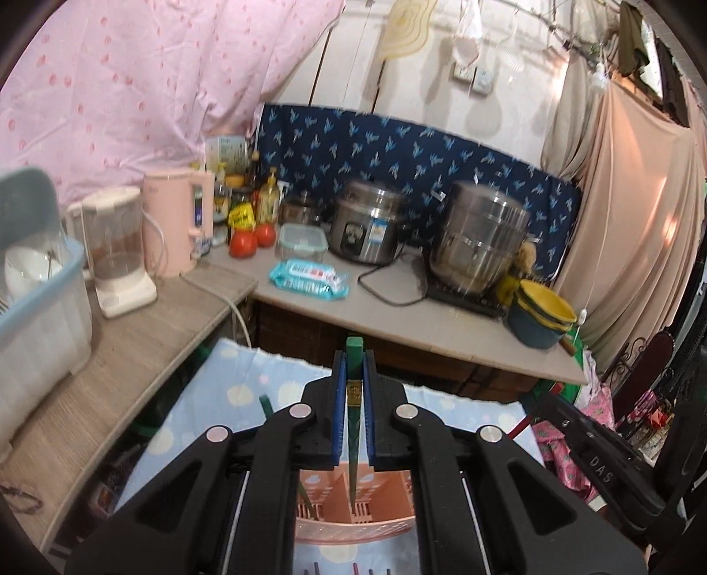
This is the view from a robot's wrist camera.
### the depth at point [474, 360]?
24.5 in

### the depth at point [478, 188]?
27.1 in

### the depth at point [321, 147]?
40.3 in

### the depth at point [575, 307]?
35.1 in

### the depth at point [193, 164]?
29.5 in

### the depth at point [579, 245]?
33.2 in

